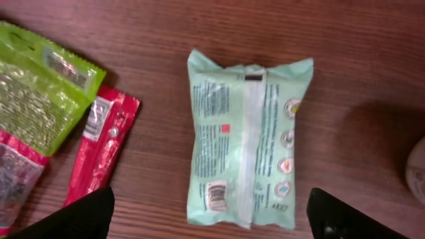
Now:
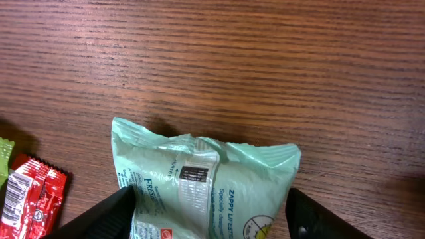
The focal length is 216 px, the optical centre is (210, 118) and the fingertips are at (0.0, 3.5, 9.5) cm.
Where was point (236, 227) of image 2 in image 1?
[280, 106]
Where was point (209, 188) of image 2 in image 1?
[264, 84]
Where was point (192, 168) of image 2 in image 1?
[252, 76]
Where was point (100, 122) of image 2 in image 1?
[170, 62]
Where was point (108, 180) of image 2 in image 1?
[170, 106]
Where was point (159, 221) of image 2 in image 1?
[221, 119]
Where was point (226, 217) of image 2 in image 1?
[273, 101]
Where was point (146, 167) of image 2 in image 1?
[219, 78]
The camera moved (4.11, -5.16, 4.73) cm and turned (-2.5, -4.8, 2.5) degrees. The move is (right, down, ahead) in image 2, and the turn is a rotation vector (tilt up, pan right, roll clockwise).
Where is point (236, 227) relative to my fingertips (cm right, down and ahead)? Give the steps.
Same point in image 1: (280, 106)
Lens distortion: small
With the camera's turn undone = (280, 106) rotated by (2.5, 4.8, -2.5) degrees = (300, 92)
Disparity in y = 92 - 227 = -135 px
Pixels from centre = 92 - 118 = -26 px
Depth = (focal length * move down - pixels from centre * move ahead) / disparity = (216 * (-5.16) - (-26) * 4.73) / (-135) = (-1114.56 - (-122.98)) / (-135) = -991.58 / (-135) = 7.3 cm
Right of the camera = (x - centre x) * depth / focal length = (236 - 210) * 7.3 / 216 = 0.9 cm
Down from the camera = (y - centre y) * depth / focal length = (227 - 118) * 7.3 / 216 = 3.7 cm
From the fingertips = (right, down, depth) - fingertips = (0.9, 3.7, 7.3) - (0.0, 3.5, 9.5) = (0.9, 0.2, -2.2) cm
Between the fingers? yes
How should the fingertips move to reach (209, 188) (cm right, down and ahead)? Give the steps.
Same point in image 1: (264, 84)
Lens distortion: small
With the camera's turn undone = (264, 84) rotated by (2.5, 4.8, -2.5) degrees = (282, 70)
Disparity in y = 70 - 188 = -118 px
Pixels from centre = 70 - 118 = -48 px
Depth = (focal length * move down - pixels from centre * move ahead) / disparity = (216 * (-5.16) - (-48) * 4.73) / (-118) = (-1114.56 - (-227.04)) / (-118) = -887.52 / (-118) = 7.5 cm
Right of the camera = (x - centre x) * depth / focal length = (209 - 210) * 7.5 / 216 = 0.0 cm
Down from the camera = (y - centre y) * depth / focal length = (188 - 118) * 7.5 / 216 = 2.4 cm
From the fingertips = (right, down, depth) - fingertips = (0.0, 2.4, 7.5) - (0.0, 3.5, 9.5) = (0.0, -1.1, -2.0) cm
Between the fingers? no
